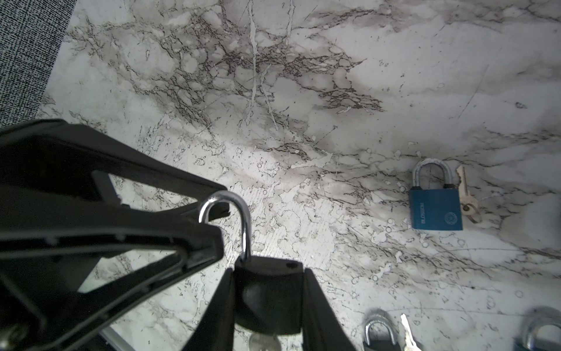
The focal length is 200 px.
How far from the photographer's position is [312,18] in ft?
0.774

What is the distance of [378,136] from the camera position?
206mm

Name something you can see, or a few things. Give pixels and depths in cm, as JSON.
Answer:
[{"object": "big blue padlock", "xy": [435, 209], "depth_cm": 17.6}, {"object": "black padlock", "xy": [269, 294], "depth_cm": 8.2}, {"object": "marble table", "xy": [303, 91], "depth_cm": 23.2}, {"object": "shackle", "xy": [244, 218], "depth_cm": 9.1}, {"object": "loose key", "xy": [464, 189], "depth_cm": 18.2}]

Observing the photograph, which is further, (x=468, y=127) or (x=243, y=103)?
(x=243, y=103)

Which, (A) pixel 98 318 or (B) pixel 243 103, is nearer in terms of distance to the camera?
(A) pixel 98 318

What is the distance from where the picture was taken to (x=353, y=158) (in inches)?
8.29

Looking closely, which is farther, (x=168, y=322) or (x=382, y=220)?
(x=168, y=322)

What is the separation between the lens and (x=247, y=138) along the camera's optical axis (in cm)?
24.6

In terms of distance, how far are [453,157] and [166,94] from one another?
1.164ft

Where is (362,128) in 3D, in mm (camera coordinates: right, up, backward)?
(98, 40, -211)

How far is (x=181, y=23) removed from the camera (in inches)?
11.40

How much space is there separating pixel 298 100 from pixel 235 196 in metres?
0.172

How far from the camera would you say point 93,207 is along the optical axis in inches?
2.50

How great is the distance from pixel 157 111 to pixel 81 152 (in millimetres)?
235

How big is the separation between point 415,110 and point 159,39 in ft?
1.168

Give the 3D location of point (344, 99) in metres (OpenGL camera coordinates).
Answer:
(0.081, 0.072, -0.218)

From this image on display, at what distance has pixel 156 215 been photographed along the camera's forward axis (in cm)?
7.2

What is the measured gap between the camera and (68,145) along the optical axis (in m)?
0.080
